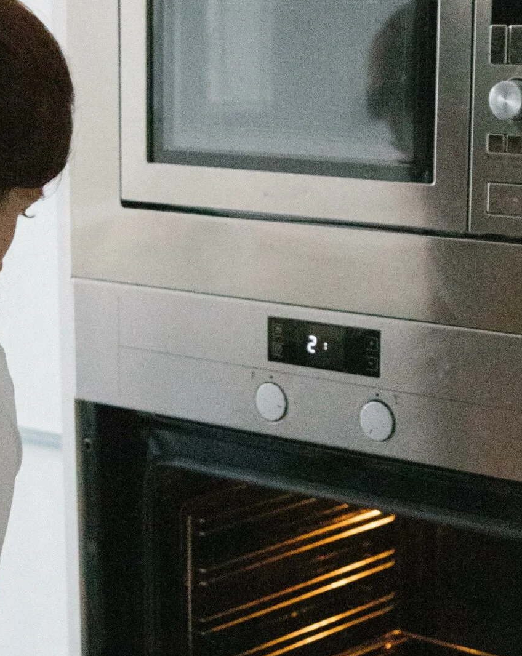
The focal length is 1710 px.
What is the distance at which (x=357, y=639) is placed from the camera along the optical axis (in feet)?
6.39

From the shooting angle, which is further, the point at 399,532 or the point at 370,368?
the point at 399,532

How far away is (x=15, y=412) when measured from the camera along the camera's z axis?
1.20 meters

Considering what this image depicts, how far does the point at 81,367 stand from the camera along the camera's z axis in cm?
176

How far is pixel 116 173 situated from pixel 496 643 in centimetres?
66

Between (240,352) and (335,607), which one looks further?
(335,607)

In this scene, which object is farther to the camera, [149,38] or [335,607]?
[335,607]

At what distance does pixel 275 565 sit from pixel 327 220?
1.69 feet

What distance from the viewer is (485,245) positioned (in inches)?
56.8

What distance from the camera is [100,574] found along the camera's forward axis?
1789mm

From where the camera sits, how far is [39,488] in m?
2.19

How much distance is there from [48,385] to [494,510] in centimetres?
84

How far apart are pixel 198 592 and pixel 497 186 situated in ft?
2.01

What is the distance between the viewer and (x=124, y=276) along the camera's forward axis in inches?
66.9

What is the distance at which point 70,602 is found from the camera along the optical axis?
182cm

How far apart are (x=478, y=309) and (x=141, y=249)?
38cm

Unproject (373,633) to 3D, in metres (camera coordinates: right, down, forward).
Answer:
(0.13, 0.34, 1.96)

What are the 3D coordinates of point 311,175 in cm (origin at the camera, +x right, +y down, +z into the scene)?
(5, -14, 154)

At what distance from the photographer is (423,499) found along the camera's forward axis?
154 centimetres

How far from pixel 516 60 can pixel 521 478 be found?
1.14ft

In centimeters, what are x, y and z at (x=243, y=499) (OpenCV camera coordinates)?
(-2, 19, 188)
